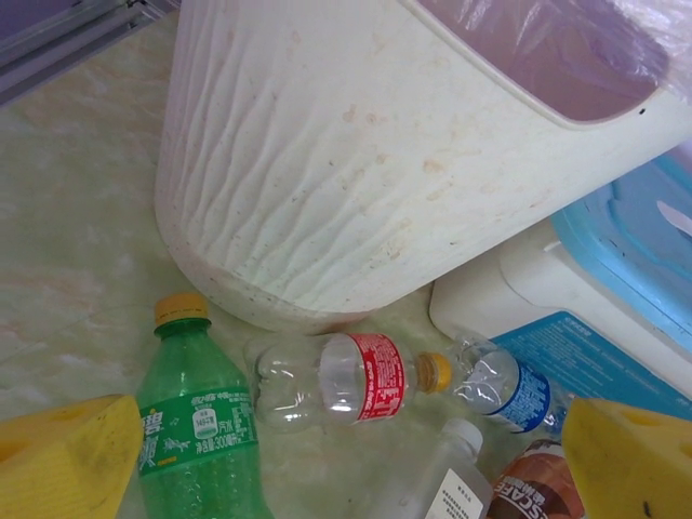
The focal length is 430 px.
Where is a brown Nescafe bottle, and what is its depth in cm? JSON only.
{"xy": [534, 489], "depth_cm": 30.3}
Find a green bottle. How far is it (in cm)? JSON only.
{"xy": [198, 465], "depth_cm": 20.2}
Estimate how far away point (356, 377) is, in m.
0.268
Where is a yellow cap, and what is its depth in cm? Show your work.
Pixel: (176, 307)
Opposite edges: (154, 313), (205, 303)
Apparent size = sqrt((205 - 154)^2 + (313 - 303)^2) = 52 px
Physical size ≈ 2.9 cm
Depth = focal length * physical size / apparent size = 430 * 2.9 / 52 = 24.0 cm
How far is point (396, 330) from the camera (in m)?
0.379
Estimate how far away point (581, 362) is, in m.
0.354
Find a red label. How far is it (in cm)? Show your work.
Pixel: (385, 377)
Opposite edges: (375, 334), (383, 417)
Apparent size = sqrt((383 - 375)^2 + (417 - 334)^2) = 83 px
Physical size ≈ 5.5 cm
Depth = focal length * physical size / apparent size = 430 * 5.5 / 83 = 28.5 cm
